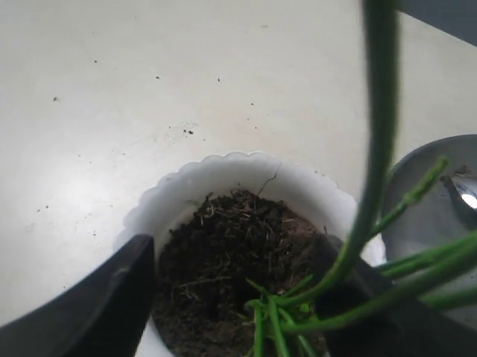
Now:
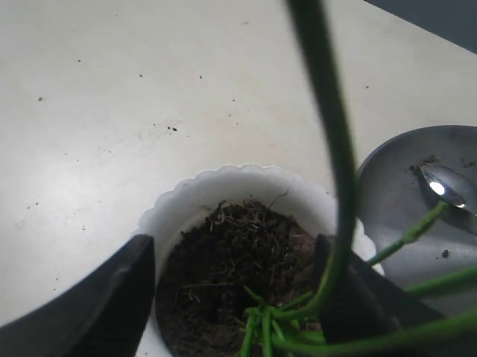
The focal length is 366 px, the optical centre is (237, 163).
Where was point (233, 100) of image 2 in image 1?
[251, 103]
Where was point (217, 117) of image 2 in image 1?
[234, 121]
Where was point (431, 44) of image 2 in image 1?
[458, 50]
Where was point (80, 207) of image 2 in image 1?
[91, 211]
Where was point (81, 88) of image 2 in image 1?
[96, 88]
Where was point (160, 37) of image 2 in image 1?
[177, 39]
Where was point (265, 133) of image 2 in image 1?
[284, 138]
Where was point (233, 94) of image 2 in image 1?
[251, 97]
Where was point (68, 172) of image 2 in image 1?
[81, 174]
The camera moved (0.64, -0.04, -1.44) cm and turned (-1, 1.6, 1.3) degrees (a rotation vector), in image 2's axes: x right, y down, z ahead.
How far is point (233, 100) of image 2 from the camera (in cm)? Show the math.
Same point in image 1: (251, 103)
Lens distortion: small
Corrected for the turn = (251, 103) rotated by (1, -1.6, -1.3) degrees = (239, 96)
Shift in x = 239 - 233 = 6 px, too small to triangulate
Depth by eye ≈ 38.4 cm
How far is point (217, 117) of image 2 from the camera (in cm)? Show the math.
Same point in image 1: (234, 121)
Lens distortion: small
Corrected for the turn = (234, 121) rotated by (1, -1.6, -1.3) degrees = (223, 115)
Shift in x = 223 - 217 = 6 px, too small to triangulate
Depth by eye ≈ 36.4 cm
